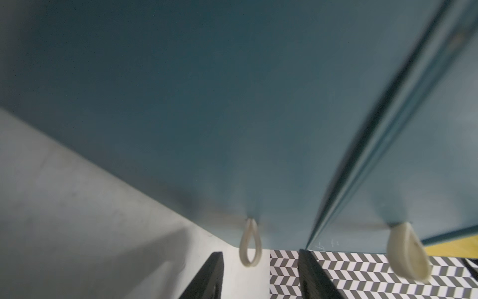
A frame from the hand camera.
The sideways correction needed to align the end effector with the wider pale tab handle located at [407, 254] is 7.7 cm to the right.
